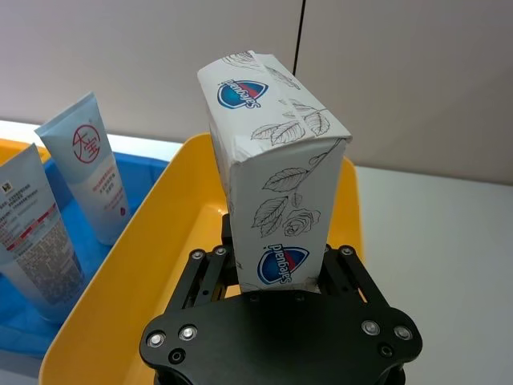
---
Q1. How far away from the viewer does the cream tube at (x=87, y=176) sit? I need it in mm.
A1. Maybe 310 mm.

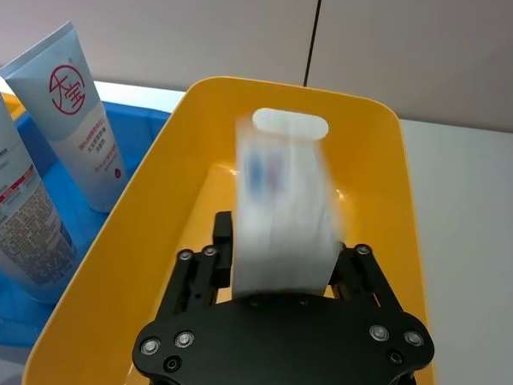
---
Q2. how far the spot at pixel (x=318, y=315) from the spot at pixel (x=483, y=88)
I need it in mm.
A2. Roughly 462 mm.

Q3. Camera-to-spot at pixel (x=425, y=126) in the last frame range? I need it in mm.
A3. The spot at pixel (x=425, y=126) in the last frame sits about 465 mm away.

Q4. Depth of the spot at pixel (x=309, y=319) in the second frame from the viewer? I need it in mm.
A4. 111 mm.

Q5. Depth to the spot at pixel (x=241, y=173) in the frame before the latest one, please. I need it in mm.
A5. The depth is 83 mm.

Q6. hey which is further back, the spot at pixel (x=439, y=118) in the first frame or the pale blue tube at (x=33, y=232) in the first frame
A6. The spot at pixel (x=439, y=118) in the first frame, it's more distant.

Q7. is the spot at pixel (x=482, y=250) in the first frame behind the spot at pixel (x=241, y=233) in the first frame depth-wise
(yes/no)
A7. yes

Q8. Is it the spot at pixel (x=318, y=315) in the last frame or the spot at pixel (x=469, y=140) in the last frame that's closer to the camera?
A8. It looks like the spot at pixel (x=318, y=315) in the last frame is nearer.

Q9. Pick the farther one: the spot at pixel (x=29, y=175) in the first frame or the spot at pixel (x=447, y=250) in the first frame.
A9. It would be the spot at pixel (x=447, y=250) in the first frame.

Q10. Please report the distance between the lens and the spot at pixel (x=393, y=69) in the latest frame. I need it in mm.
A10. Close to 430 mm.

